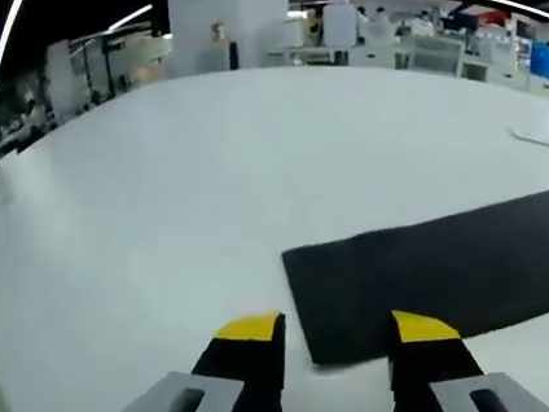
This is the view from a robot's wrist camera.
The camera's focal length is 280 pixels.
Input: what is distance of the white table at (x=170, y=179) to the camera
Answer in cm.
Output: The camera is 31.7 centimetres from the white table at (x=170, y=179).
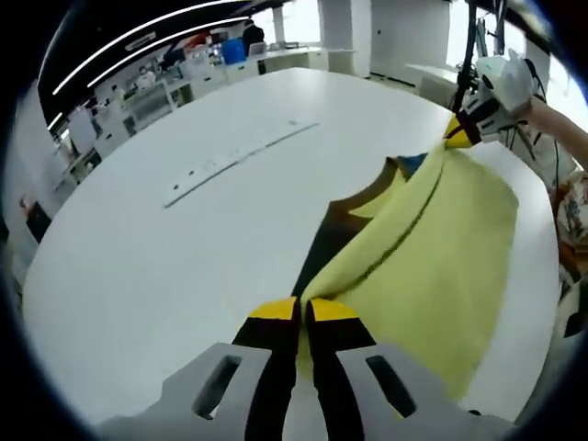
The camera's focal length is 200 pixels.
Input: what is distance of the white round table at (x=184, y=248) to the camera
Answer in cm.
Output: The camera is 18.0 centimetres from the white round table at (x=184, y=248).
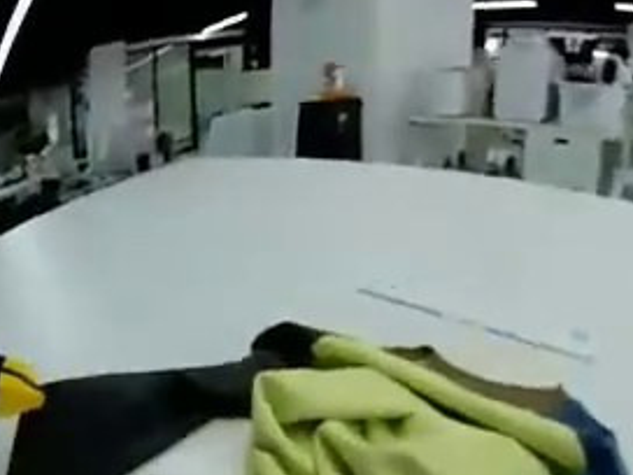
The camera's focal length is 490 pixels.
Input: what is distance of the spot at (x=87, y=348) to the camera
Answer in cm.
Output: The camera is 54.1 centimetres from the spot at (x=87, y=348).
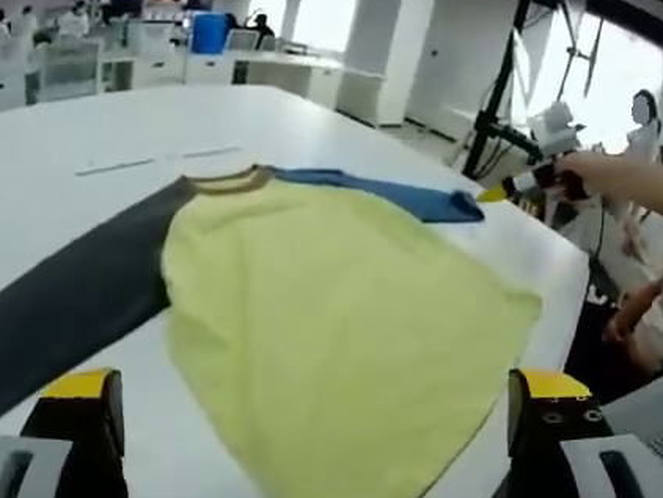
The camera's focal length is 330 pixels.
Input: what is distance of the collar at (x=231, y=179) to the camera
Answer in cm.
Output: The camera is 43.6 centimetres from the collar at (x=231, y=179).
